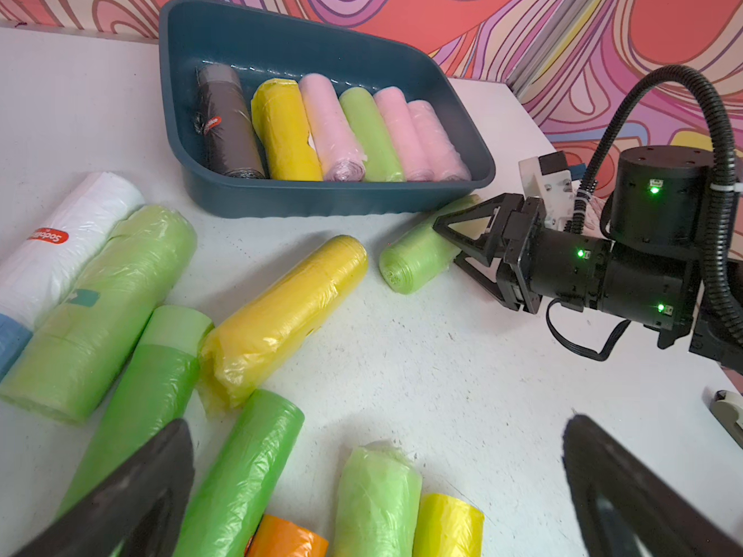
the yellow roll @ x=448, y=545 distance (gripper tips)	21 centimeters
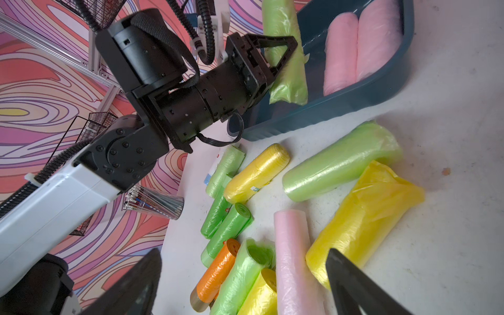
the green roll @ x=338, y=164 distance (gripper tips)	19 centimeters
